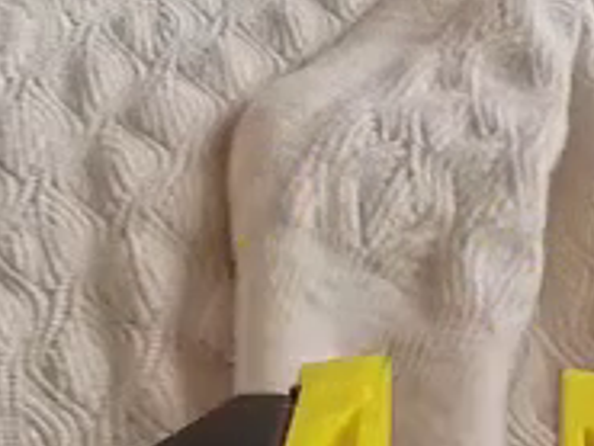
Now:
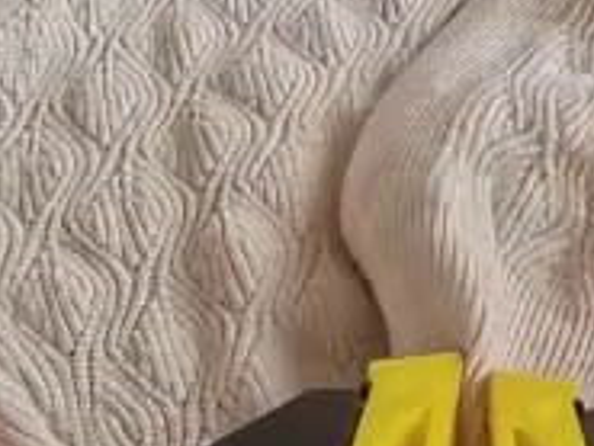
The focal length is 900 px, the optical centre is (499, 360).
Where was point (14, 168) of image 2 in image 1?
out of view
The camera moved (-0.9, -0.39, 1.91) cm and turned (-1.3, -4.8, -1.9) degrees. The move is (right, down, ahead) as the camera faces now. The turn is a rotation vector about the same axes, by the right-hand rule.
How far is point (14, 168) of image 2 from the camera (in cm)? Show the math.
Same point in image 1: out of view, so can't triangulate
Depth: about 19.5 cm
